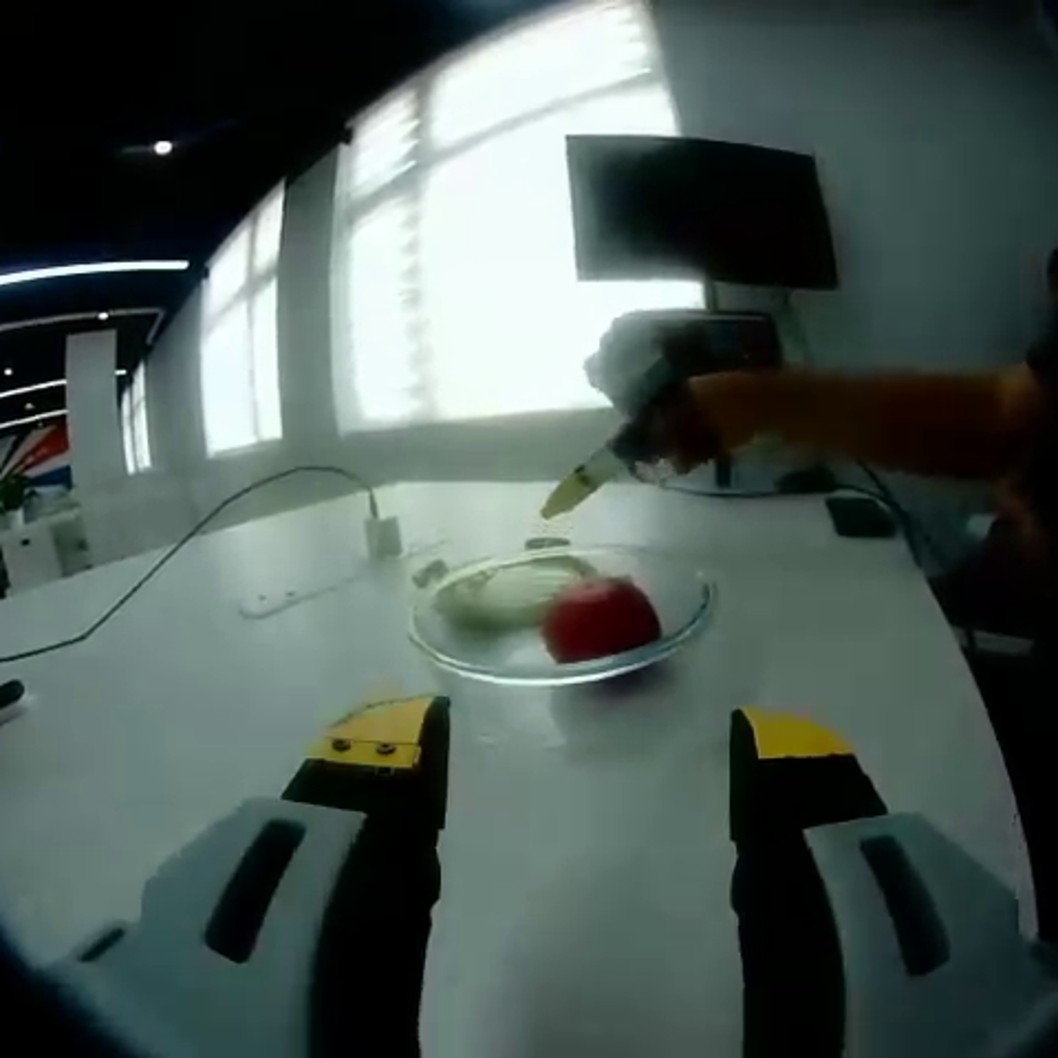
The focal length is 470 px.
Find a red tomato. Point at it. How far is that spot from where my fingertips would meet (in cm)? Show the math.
Where the fingertips would meet: pixel (571, 694), depth: about 12.4 cm
Red tomato: pixel (600, 616), depth: about 25.6 cm
Ahead = object depth - fingertip depth = 25.6 - 12.4 = 13.2 cm
Right of the fingertips: about 1.4 cm
Down from the fingertips: about 0.6 cm
Total distance = sqrt(ahead^2 + right^2 + down^2) = sqrt(13.2^2 + 1.4^2 + 0.6^2) = 13.3 cm
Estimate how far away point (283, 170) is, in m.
2.262
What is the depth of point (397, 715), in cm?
9.4
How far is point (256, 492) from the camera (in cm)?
270.3
